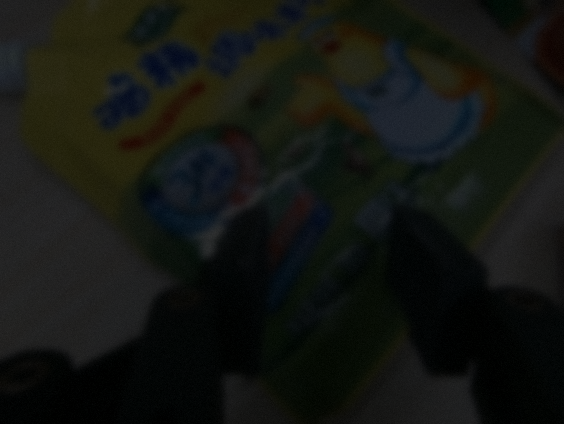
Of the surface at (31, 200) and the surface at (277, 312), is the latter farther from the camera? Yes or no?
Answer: No
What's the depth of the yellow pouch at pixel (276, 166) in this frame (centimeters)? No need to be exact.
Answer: 12 cm
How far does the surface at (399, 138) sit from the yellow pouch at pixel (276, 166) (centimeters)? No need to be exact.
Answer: 4 cm
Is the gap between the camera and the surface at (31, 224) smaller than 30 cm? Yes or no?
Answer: Yes
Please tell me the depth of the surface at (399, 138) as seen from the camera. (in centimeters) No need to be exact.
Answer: 12 cm
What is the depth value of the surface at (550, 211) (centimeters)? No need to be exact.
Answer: 13 cm
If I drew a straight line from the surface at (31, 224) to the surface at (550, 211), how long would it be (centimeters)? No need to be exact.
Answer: 19 cm
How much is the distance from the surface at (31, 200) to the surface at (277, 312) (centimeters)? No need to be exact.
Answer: 11 cm
